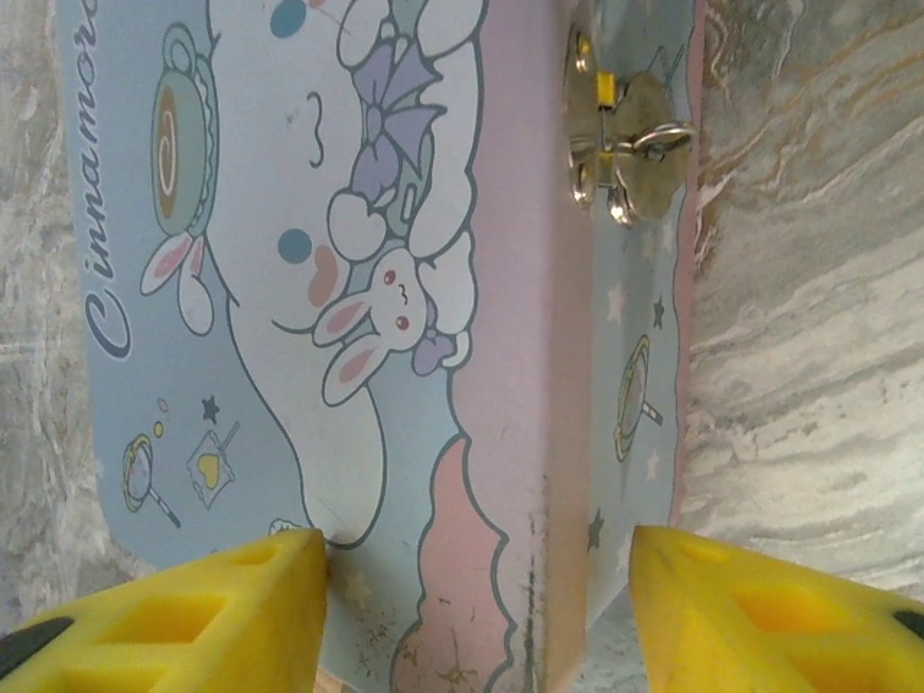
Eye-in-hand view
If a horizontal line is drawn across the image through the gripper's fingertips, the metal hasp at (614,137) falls above it.
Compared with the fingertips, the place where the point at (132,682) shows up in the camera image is lower.
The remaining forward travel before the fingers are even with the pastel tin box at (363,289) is 0.9 centimeters.
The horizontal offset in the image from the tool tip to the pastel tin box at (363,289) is 1.7 centimeters to the left.
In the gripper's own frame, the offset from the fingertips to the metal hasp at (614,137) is 1.8 centimeters to the right, 6.4 centimeters up and 1.4 centimeters forward.
